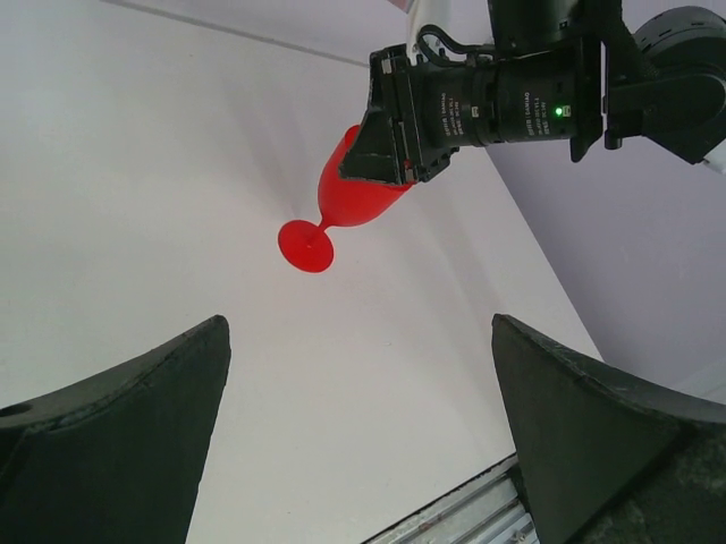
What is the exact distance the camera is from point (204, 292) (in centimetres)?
44.7

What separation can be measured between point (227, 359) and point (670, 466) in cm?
12.3

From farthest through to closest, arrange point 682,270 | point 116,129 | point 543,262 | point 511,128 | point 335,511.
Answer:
point 543,262 → point 682,270 → point 116,129 → point 335,511 → point 511,128

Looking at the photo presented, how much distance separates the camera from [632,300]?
78.2 cm

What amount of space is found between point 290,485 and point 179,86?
1.625 feet

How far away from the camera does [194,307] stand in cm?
43.4

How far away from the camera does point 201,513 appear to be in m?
0.35

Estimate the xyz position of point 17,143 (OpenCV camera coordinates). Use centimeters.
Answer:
(-33.5, -12.5, 41.9)

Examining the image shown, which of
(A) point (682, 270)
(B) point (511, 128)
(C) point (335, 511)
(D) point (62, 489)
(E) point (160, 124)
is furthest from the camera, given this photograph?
(A) point (682, 270)

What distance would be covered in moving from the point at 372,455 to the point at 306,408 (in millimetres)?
86

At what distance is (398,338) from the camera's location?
55.3 centimetres

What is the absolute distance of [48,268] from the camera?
38.2 cm

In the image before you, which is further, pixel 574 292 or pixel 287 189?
pixel 574 292

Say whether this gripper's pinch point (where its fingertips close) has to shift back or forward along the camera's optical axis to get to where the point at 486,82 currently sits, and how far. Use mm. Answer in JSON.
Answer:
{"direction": "forward", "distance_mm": 136}

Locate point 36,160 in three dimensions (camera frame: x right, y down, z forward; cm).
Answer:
(-31.8, -10.9, 42.1)

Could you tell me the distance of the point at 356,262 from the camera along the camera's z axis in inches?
22.73

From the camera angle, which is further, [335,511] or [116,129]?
[116,129]

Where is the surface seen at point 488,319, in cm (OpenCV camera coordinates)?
(18.3, 6.9, 66.4)

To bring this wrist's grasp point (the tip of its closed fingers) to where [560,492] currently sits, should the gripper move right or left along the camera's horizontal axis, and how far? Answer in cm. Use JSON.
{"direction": "right", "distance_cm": 4.6}

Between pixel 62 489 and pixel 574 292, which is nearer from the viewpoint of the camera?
pixel 62 489

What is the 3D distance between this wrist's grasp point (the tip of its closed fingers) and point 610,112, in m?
0.20

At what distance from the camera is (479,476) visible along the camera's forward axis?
20.41 inches

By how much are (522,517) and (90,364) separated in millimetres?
491

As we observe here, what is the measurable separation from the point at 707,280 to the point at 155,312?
79.3cm

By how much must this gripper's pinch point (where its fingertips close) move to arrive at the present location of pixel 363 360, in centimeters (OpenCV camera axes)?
(-0.1, 8.3, 36.0)

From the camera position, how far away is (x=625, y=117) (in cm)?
24.4

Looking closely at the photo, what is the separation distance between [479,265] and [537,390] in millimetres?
622
